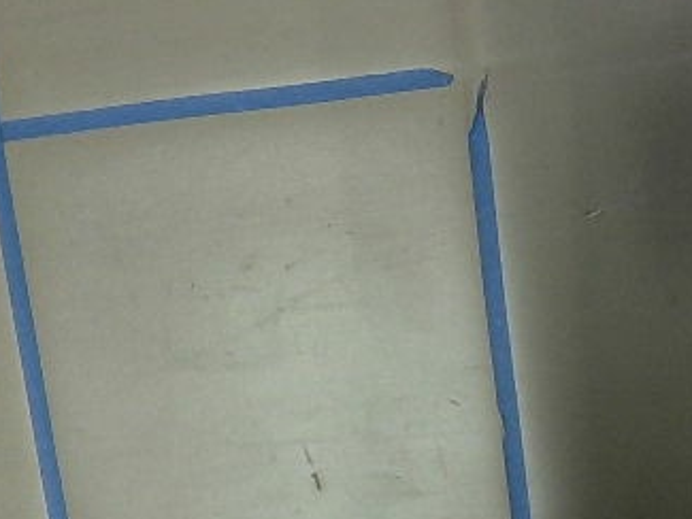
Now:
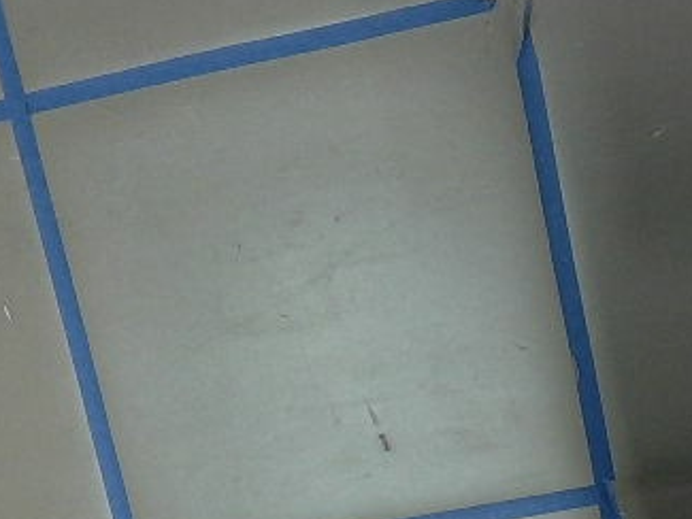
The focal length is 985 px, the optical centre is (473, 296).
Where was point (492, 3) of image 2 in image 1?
[450, 78]
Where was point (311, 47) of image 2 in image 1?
[277, 104]
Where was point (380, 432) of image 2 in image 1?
[313, 472]
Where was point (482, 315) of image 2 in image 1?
[418, 369]
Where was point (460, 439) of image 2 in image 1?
[389, 484]
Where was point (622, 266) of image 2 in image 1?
[554, 335]
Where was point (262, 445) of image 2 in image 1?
[200, 475]
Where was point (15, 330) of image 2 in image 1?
out of view
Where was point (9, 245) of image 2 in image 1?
out of view
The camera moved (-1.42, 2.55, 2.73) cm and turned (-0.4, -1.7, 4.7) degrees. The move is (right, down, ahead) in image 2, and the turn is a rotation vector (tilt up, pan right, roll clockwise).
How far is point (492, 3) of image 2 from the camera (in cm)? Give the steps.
Match in image 1: (450, 78)
Lens distortion: small
Without the rotation = (450, 78) rotated by (0.4, 1.7, -4.7) degrees = (461, 72)
Parallax in y = 72 - 3 = 69 px
Pixels from centre = 72 - 296 = -224 px
Depth = (focal length * move down - pixels from centre * move ahead) / parallax = (985 * 2.55 - (-224) * 2.73) / 69 = (2511.75 - (-611.52)) / 69 = 3123.27 / 69 = 45.3 cm
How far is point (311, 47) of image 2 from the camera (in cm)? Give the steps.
Match in image 1: (277, 104)
Lens distortion: small
Without the rotation = (277, 104) rotated by (0.4, 1.7, -4.7) degrees = (292, 113)
Parallax in y = 113 - 47 = 66 px
Pixels from centre = 113 - 296 = -183 px
Depth = (focal length * move down - pixels from centre * move ahead) / parallax = (985 * 2.55 - (-183) * 2.73) / 66 = (2511.75 - (-499.59)) / 66 = 3011.34 / 66 = 45.6 cm
